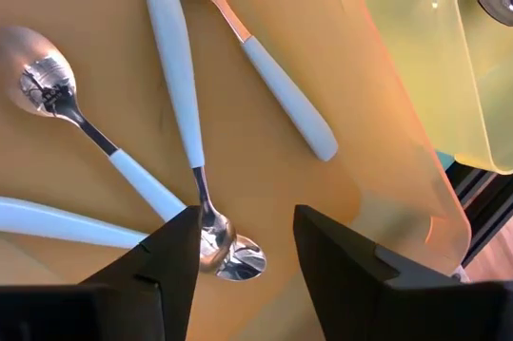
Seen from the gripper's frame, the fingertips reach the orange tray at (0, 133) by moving 0.11 metres to the left, 0.02 metres up and 0.04 metres forward.
